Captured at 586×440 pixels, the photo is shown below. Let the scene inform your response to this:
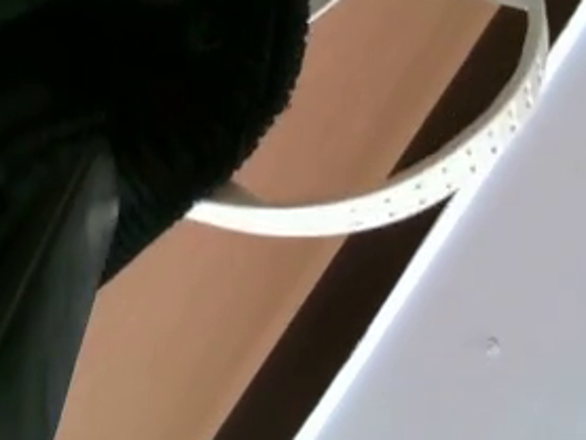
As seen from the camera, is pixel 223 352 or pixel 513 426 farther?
pixel 223 352

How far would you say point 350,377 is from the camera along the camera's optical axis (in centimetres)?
68.5

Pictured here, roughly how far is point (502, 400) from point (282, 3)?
47.4cm

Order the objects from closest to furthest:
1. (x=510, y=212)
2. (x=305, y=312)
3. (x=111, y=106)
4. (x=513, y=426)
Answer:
1. (x=111, y=106)
2. (x=513, y=426)
3. (x=510, y=212)
4. (x=305, y=312)

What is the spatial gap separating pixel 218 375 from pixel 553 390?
1.112ft

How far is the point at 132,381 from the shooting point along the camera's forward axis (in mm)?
676

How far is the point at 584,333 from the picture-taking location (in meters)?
0.543

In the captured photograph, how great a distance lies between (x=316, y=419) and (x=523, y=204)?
0.954ft

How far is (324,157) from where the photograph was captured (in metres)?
0.695

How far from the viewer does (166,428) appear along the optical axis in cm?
72.0

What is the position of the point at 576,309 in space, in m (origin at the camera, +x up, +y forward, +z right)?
(-0.073, 0.557, 0.231)

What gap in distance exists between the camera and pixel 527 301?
1.935 feet

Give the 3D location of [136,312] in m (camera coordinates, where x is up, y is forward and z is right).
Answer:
(-0.085, 0.649, -0.143)

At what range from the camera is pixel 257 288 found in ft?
2.331

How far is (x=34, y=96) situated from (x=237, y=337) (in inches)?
22.34

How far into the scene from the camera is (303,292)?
2.454 feet

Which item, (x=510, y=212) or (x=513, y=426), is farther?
(x=510, y=212)

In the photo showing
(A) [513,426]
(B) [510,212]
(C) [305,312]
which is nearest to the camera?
(A) [513,426]

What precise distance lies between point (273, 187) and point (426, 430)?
0.858 feet

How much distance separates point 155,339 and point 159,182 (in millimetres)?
512

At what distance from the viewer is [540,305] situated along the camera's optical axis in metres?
0.581

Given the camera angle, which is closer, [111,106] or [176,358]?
[111,106]

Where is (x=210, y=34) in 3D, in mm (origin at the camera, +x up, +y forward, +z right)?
(49, 181, -21)
